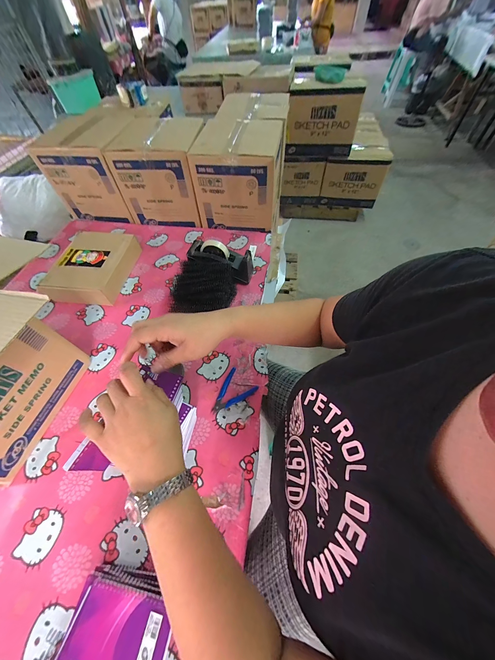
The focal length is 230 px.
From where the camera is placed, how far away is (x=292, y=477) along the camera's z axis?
0.924ft

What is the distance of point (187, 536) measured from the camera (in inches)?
8.70

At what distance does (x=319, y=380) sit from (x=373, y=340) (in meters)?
0.087

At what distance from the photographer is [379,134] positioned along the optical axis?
178.3 centimetres

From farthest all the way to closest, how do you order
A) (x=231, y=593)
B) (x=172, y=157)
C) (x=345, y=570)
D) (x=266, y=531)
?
(x=172, y=157) → (x=266, y=531) → (x=231, y=593) → (x=345, y=570)

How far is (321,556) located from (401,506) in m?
0.095

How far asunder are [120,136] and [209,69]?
1636mm

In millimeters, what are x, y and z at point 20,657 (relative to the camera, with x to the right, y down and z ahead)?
(-356, 514, 364)

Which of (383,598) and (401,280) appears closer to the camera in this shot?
(383,598)

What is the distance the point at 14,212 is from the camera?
1336mm

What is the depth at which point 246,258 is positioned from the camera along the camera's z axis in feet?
2.325

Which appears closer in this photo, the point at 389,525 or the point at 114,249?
the point at 389,525

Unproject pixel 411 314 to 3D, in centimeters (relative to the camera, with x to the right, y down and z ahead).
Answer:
(15.4, -1.4, 21.8)

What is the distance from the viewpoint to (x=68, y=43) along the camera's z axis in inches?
62.60

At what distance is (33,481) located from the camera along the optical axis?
1.588 feet

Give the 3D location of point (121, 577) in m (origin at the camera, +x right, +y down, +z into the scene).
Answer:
(-0.198, 0.389, 0.365)

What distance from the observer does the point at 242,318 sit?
0.354 meters

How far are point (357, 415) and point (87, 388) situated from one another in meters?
0.628

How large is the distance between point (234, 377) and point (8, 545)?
524mm

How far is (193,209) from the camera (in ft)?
2.857

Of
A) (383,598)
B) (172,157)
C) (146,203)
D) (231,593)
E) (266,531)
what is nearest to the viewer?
(383,598)

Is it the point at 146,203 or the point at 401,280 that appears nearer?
the point at 401,280

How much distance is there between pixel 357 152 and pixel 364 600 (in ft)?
7.467
